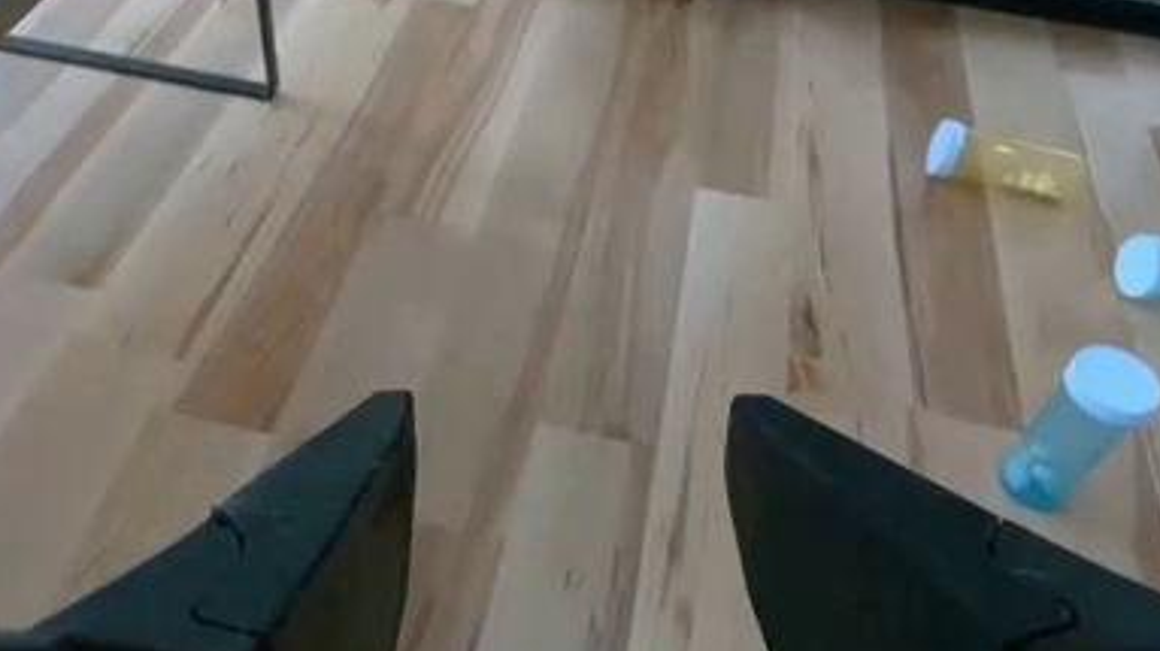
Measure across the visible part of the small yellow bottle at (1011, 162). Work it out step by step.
Actual span ~ 7.4 cm
Edges: (928, 145), (1085, 178)
Span in pixels = sqrt((1085 - 928)**2 + (178 - 145)**2) = 160 px
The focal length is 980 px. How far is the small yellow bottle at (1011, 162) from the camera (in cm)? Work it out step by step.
Distance from the camera = focal length * actual span / span in pixels = 980 * 7.4 / 160 = 45.3 cm
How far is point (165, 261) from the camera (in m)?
0.395
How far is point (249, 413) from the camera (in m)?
0.347
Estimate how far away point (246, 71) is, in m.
0.485
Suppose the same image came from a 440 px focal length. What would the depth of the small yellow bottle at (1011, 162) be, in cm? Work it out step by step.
Distance from the camera = focal length * actual span / span in pixels = 440 * 7.4 / 160 = 20.4 cm
